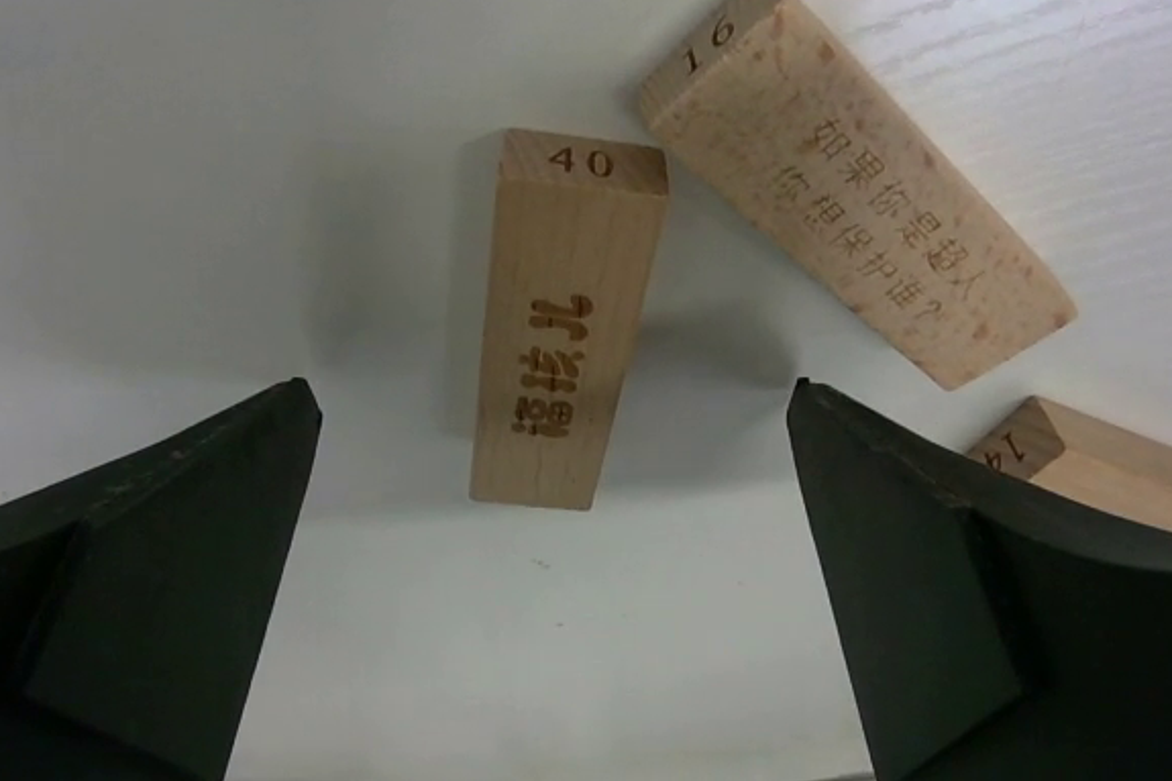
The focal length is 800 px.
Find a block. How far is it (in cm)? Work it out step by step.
Pixel: (761, 102)
Opposite edges: (797, 260), (922, 135)
Span in the image = √((922 − 797)² + (260 − 135)²) = 177 px
Real span ≈ 2.5 cm
Distance from the camera = focal length × real span ÷ span in the image = 800 × 2.5 ÷ 177 = 11.3 cm
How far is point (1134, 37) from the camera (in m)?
0.11
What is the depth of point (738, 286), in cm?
14.0
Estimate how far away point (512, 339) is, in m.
0.13
